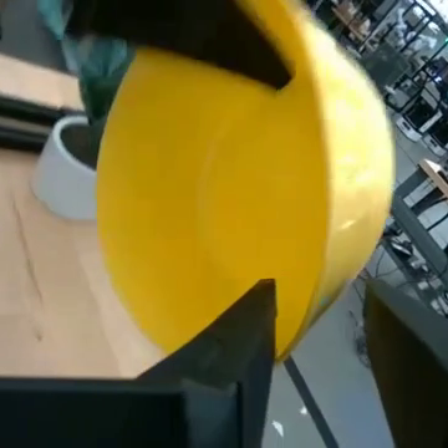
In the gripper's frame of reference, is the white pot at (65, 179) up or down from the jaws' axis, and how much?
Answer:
Move the gripper 3.7 cm down.
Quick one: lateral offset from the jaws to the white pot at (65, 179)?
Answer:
For the white pot at (65, 179): 21.9 cm left.
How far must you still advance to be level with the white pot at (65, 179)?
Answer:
About 28.4 cm along the axis.
